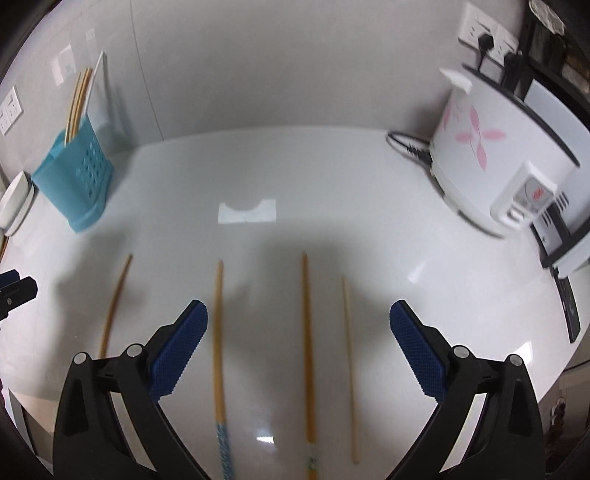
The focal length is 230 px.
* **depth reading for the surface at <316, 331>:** 19.9 centimeters.
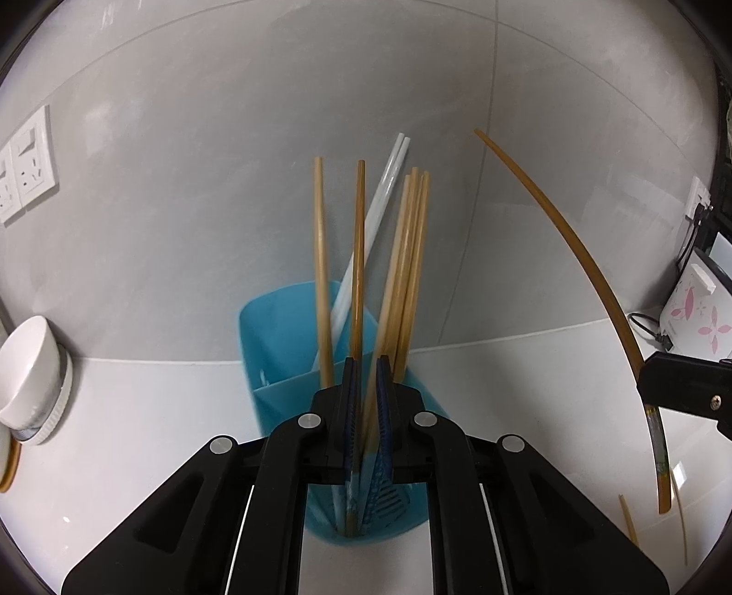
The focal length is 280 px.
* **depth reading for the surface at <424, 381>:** 29.0 centimeters.
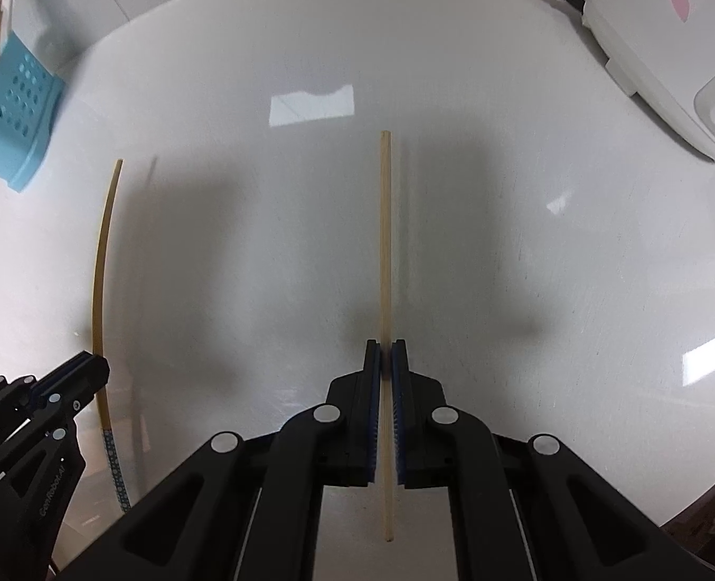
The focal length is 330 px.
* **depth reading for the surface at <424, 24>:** 17.3 centimeters.
